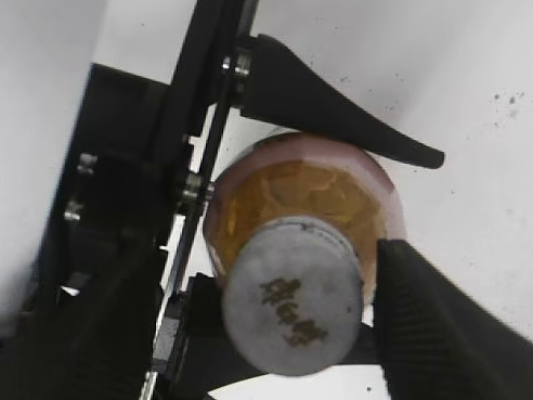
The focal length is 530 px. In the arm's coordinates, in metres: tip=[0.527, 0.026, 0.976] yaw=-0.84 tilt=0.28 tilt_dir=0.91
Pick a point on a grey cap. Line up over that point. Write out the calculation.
Grey cap: pixel (294, 289)
Where the gripper would land: (268, 283)
Gap right in the image ~ 0.006 m
Gap up in the image ~ 0.002 m
Image right, in the arm's axes = (cos(yaw), sin(yaw)) = (cos(-0.84), sin(-0.84)) = (0.667, -0.745)
Image up, in the arm's axes = (-sin(yaw), cos(yaw)) = (0.745, 0.667)
Move = gap right * image right + gap up * image up = 0.006 * (0.667, -0.745) + 0.002 * (0.745, 0.667) = (0.005, -0.003) m
Goal = tip + move = (0.527, 0.026) + (0.005, -0.003) = (0.532, 0.023) m
Distance to move = sqrt(0.005**2 + (-0.003)**2) = 0.006 m
Lined up before the move (within 0.02 m)? 0.006 < 0.02, so yes
